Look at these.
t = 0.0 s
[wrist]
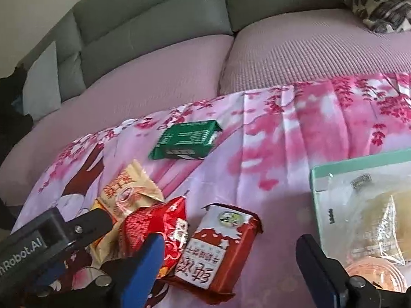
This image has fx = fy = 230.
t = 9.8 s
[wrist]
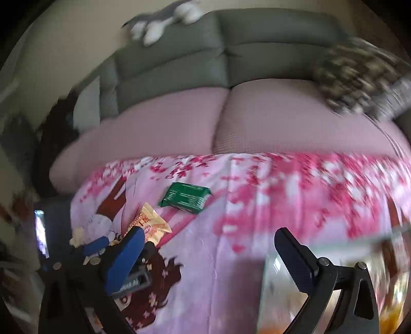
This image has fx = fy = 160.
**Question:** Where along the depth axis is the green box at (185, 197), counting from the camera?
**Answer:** The green box at (185, 197) is at a depth of 24.0 centimeters.

